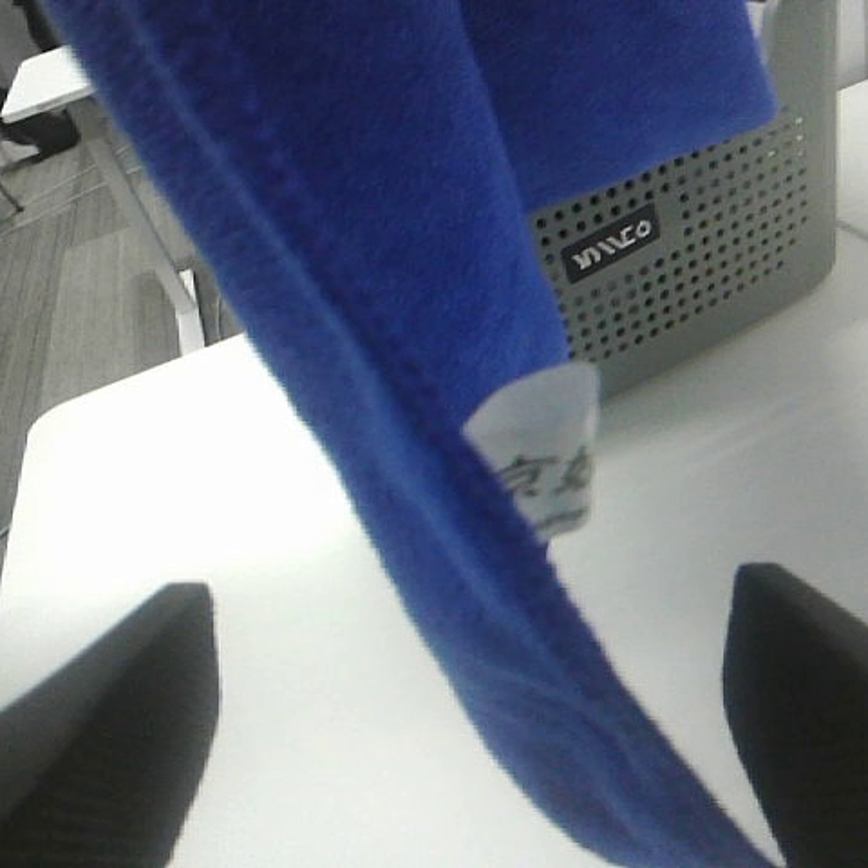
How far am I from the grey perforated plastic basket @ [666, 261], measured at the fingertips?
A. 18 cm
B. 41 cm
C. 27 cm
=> B
